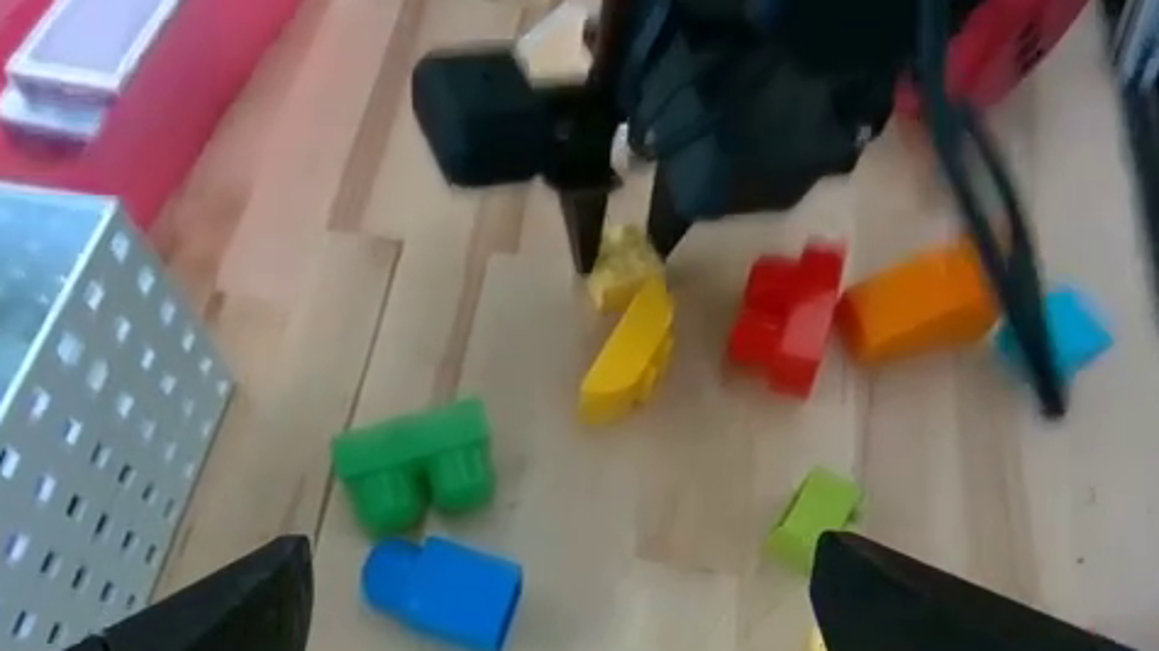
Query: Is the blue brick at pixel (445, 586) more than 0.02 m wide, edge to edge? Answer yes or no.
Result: Yes.
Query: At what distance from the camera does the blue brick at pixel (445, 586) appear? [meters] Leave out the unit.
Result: 0.292
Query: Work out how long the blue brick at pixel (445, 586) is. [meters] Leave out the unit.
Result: 0.060
